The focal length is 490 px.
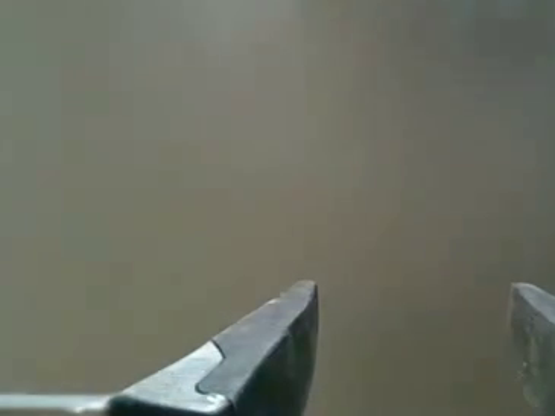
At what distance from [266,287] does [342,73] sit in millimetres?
135

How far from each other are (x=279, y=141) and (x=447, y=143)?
0.099 meters

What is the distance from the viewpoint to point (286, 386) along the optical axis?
0.085 meters

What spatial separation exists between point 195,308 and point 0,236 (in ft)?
0.404

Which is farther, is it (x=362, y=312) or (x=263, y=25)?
(x=263, y=25)

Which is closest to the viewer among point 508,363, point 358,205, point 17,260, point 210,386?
point 210,386

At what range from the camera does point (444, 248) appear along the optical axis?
262mm

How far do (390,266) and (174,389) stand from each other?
0.214 meters

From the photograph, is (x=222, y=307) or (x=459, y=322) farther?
(x=222, y=307)

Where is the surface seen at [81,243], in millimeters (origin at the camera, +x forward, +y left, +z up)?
(300, 110, -21)

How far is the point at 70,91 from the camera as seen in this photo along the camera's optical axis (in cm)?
32.5

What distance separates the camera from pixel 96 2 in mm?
337

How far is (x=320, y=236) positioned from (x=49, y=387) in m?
0.167

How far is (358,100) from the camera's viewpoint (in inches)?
11.47

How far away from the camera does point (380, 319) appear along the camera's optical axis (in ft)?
0.852

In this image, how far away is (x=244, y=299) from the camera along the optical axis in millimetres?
276

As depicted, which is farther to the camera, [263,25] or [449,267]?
[263,25]

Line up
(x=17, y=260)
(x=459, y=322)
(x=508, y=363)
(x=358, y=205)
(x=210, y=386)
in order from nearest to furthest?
(x=210, y=386) < (x=508, y=363) < (x=459, y=322) < (x=358, y=205) < (x=17, y=260)

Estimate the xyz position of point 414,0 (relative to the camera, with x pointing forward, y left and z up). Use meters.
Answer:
(0.301, -0.086, 0.130)

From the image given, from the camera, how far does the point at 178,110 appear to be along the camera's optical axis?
0.310 metres

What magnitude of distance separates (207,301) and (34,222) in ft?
0.371

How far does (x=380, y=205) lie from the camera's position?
10.80 inches

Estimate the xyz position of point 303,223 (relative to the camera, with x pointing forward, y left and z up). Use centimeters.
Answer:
(28.0, -1.5, -0.9)
